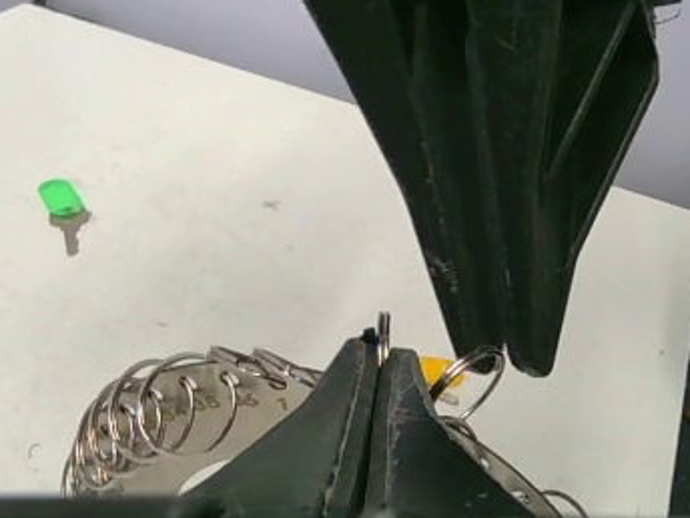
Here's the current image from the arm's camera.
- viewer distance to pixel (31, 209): 22.3 inches
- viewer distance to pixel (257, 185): 24.2 inches
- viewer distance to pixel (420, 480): 3.3 inches
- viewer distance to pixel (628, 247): 23.6 inches
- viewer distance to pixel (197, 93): 28.3 inches
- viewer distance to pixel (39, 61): 29.0 inches
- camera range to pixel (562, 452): 17.2 inches
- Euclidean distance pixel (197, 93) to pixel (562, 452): 18.1 inches
